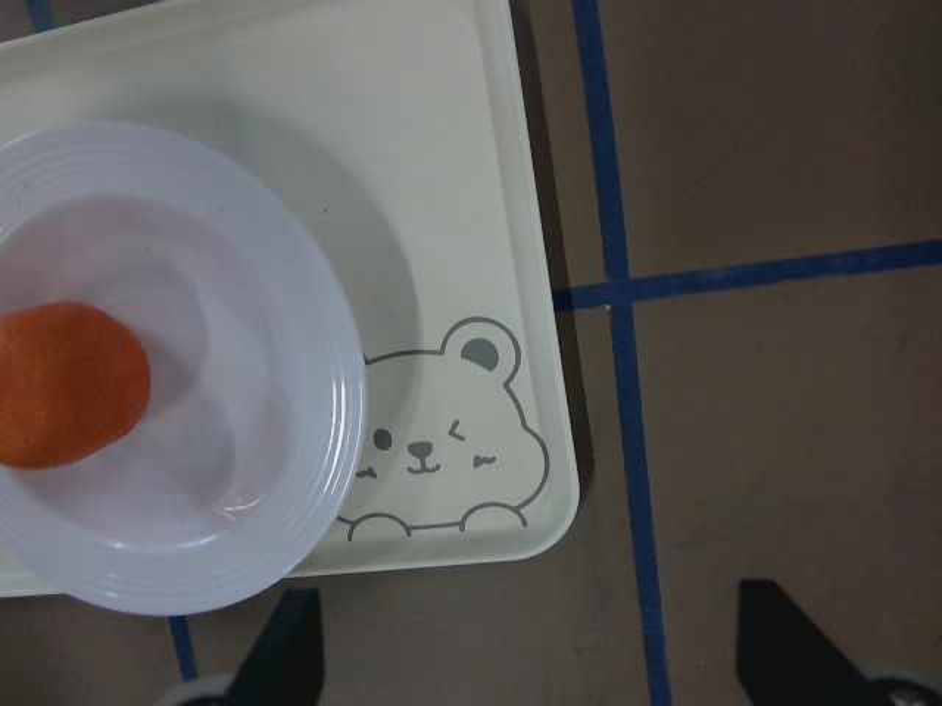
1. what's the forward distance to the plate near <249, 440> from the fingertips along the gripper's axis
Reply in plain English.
To be level with the plate near <249, 440>, the gripper must still advance 7 in.
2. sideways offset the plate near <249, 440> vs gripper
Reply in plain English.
Taken left-right from the claw, the plate near <249, 440> is located 5 in left.
